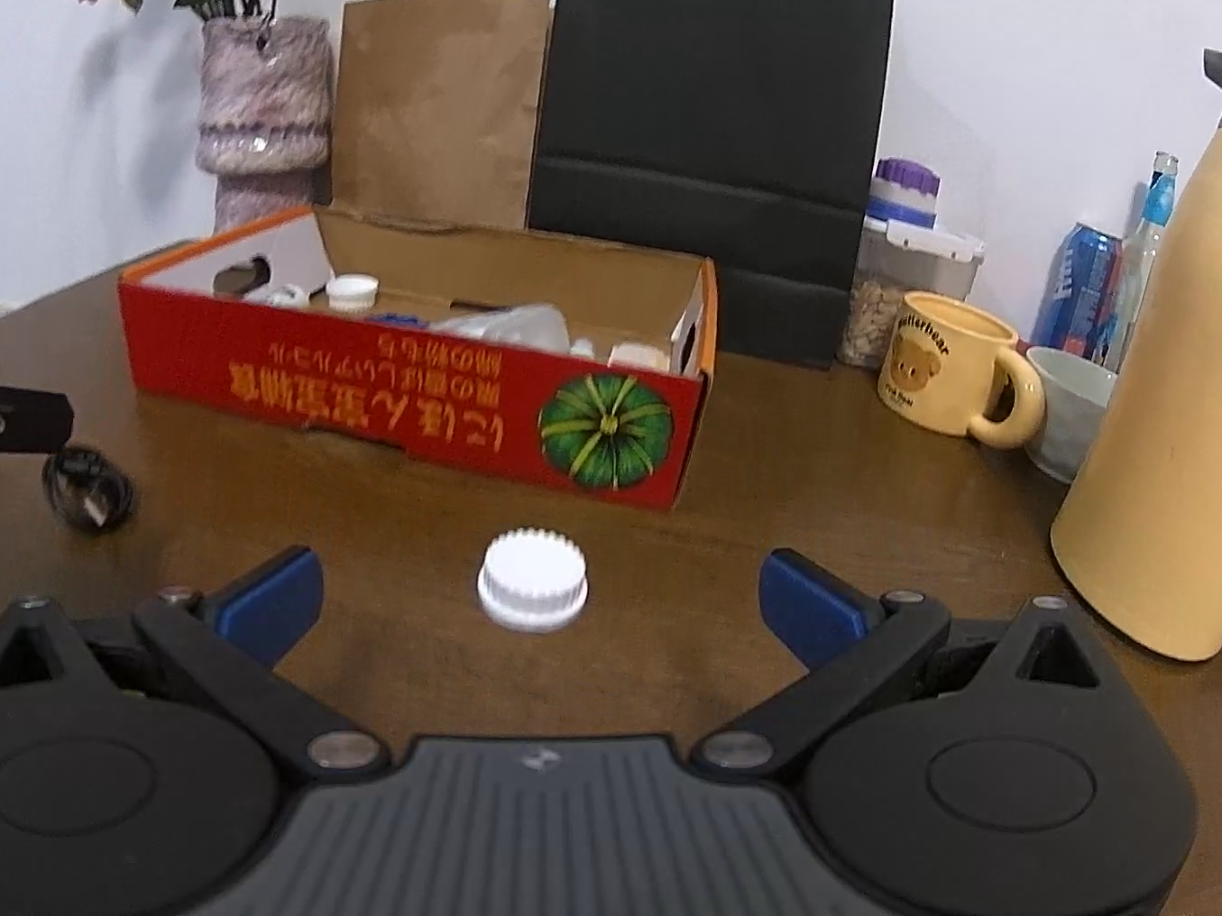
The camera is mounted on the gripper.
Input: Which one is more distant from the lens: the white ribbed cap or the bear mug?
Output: bear mug
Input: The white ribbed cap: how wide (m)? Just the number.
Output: 0.041
